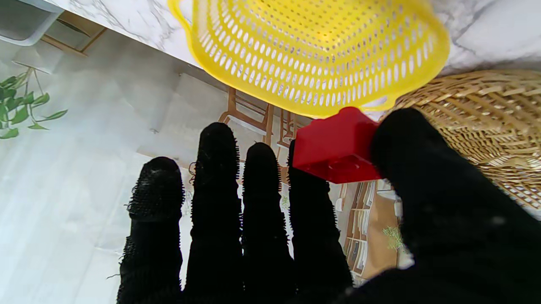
Estimate the camera's range to the surface at (130, 165). Use m. 0.523 m
Estimate the distance from the camera to the surface at (241, 159). Use m. 0.641 m
Find the depth of the surface at (77, 170). Use m. 0.478 m
Which is farther out, the surface at (336, 14) or the surface at (78, 214)? The surface at (78, 214)
Please determine whether the surface at (343, 49) is closer to the camera than the surface at (87, 100). Answer yes or no. Yes
Estimate, in the real 3D scene, the distance from the surface at (336, 14) to the surface at (87, 100). Use m. 0.553 m
From the surface at (241, 159), how far is the surface at (77, 170), in m? 0.366 m
